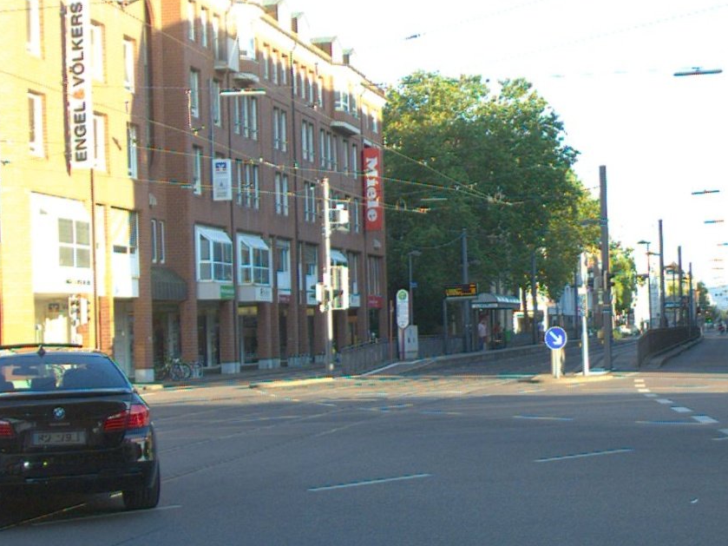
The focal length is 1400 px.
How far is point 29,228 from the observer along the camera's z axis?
158 ft

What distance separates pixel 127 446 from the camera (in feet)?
38.1

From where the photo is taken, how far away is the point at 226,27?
67.4 m

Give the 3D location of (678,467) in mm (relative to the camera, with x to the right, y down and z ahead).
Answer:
(3249, 1921, 14247)

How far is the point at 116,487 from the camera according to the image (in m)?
11.5

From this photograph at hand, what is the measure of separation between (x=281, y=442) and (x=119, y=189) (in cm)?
3488

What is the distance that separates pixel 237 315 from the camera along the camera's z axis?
220ft

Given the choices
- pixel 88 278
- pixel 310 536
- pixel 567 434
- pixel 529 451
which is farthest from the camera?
pixel 88 278

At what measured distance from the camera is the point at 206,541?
11.0m

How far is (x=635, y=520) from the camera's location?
35.5ft

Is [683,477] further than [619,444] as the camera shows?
No

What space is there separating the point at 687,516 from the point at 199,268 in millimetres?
52869

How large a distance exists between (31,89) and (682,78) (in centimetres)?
2221

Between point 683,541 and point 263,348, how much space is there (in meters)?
62.1

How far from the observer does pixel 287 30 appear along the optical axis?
3150 inches

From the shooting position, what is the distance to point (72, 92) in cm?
5084

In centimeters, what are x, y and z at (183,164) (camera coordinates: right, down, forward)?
(-781, -448, 6211)

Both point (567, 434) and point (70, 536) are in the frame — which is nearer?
point (70, 536)

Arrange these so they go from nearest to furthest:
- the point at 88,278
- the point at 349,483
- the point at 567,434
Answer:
the point at 349,483
the point at 567,434
the point at 88,278

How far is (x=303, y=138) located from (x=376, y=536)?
6962 centimetres

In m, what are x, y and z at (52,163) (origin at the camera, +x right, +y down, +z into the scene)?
(-10.74, -3.58, 49.78)

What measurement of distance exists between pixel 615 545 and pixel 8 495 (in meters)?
4.77

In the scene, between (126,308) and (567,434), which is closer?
(567,434)
